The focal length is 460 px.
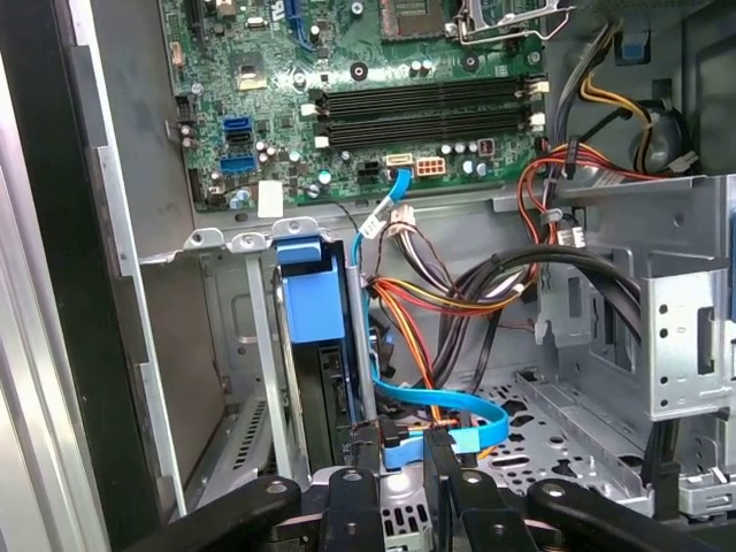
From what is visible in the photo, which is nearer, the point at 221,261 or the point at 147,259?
the point at 147,259

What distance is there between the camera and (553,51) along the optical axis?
1.047ft

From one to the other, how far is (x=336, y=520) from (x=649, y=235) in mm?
213

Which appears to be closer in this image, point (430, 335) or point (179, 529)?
point (179, 529)

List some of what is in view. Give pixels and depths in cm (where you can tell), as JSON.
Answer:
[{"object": "flat blue cable", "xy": [495, 431]}, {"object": "disk", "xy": [308, 292], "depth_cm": 17.5}]

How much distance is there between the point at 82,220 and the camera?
0.490 feet

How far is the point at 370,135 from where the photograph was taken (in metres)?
0.30

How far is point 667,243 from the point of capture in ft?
0.70

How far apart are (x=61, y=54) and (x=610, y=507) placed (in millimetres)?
197

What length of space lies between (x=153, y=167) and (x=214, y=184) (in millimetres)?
55

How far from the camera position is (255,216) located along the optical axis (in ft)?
1.03

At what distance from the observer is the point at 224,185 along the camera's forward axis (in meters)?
0.30

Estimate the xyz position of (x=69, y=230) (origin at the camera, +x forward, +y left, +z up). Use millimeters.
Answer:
(149, 99, 17)

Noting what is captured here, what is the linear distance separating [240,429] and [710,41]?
400 millimetres

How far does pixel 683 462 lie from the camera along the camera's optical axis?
0.711 ft

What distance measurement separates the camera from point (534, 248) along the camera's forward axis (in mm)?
268

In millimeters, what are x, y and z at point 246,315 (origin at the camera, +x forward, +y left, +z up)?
(333, 89, -25)

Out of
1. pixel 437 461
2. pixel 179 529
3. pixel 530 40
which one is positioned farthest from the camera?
pixel 530 40
